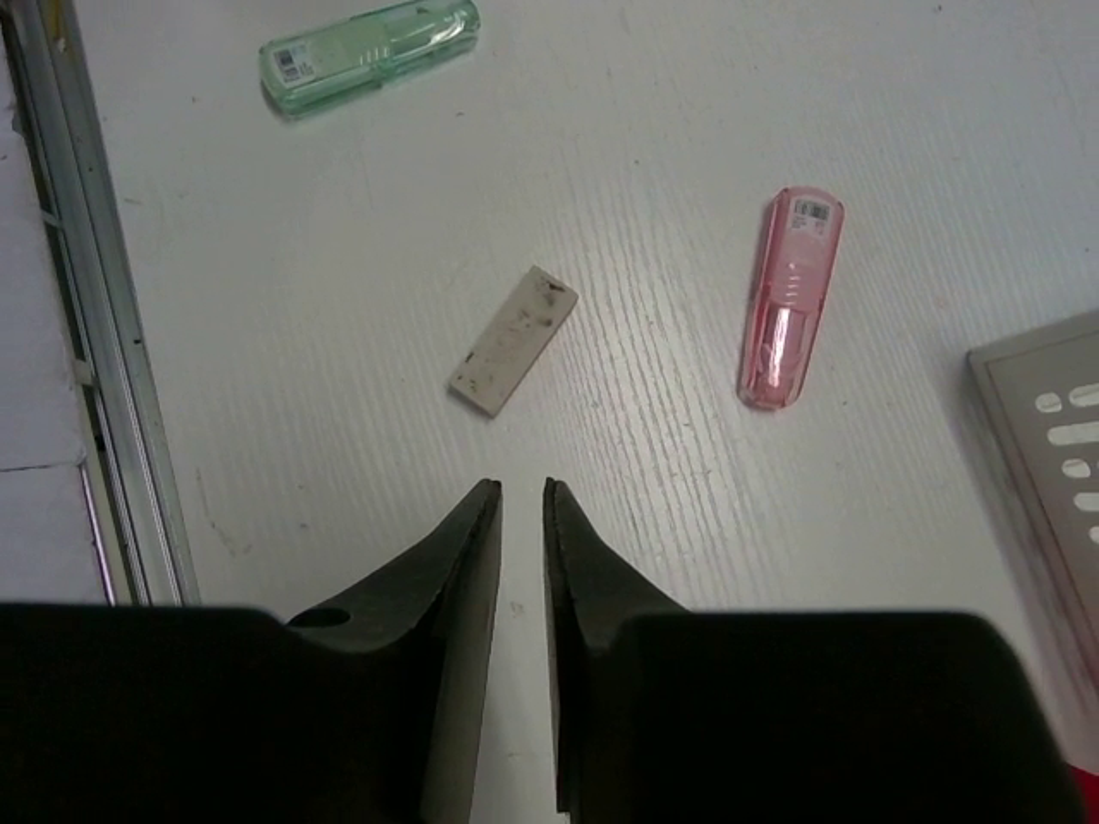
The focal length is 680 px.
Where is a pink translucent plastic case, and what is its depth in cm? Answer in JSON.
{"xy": [807, 215], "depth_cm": 25.2}
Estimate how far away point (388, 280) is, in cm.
25.2
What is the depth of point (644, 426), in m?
0.251
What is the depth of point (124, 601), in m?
0.229
